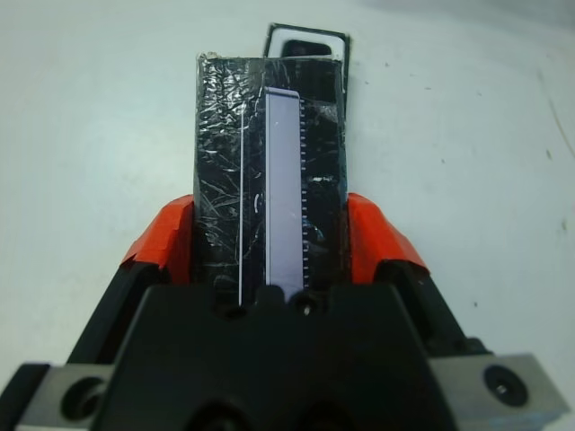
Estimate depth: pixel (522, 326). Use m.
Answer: about 0.139 m
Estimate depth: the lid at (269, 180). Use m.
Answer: about 0.108 m
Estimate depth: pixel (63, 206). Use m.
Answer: about 0.144 m
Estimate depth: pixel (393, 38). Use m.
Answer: about 0.196 m
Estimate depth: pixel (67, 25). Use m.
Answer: about 0.191 m
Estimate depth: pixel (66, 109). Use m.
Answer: about 0.166 m
